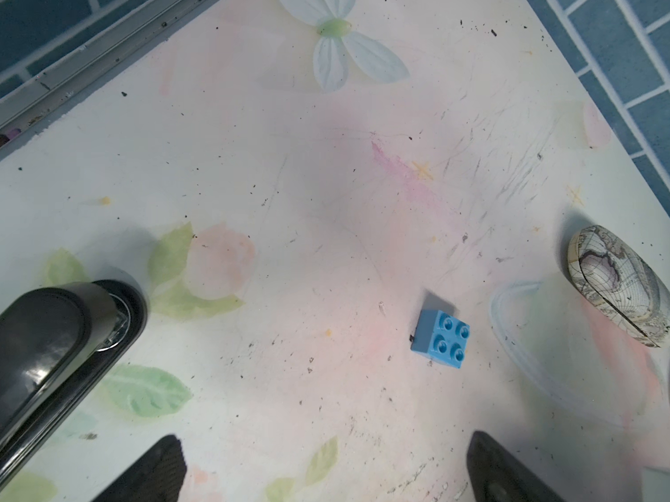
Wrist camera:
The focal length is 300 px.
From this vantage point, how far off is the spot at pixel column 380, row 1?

Roughly 275 millimetres from the viewpoint.

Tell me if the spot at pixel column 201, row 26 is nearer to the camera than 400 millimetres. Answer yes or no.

yes

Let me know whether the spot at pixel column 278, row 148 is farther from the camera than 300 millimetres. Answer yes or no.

no

